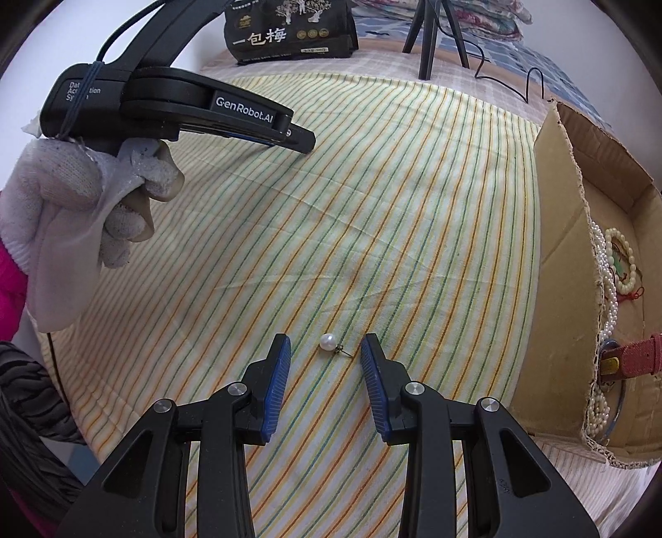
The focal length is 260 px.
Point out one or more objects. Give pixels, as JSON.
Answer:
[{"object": "cardboard box", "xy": [567, 232]}, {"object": "red strap", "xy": [639, 357]}, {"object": "bead bracelet", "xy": [625, 265]}]

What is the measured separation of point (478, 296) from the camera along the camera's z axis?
122 mm

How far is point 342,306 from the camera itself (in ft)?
0.432

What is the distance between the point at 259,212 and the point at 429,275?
0.378ft

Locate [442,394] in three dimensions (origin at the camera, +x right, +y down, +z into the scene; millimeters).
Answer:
(57, 58, 106)

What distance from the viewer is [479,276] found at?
126mm

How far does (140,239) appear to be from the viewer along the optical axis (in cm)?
12.0

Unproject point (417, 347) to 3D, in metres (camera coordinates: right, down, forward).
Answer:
(0.045, 0.036, 0.118)

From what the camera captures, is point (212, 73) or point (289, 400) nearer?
point (289, 400)

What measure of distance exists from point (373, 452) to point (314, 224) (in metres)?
0.132

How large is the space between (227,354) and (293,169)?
136 mm

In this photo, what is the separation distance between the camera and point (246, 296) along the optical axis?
0.141m

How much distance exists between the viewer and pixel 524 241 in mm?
129

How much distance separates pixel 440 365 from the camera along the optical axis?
0.112 metres

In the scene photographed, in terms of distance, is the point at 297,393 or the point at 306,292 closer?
the point at 297,393

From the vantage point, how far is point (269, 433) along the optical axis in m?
0.067

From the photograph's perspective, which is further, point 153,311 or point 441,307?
point 153,311

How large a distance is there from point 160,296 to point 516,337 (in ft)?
0.745
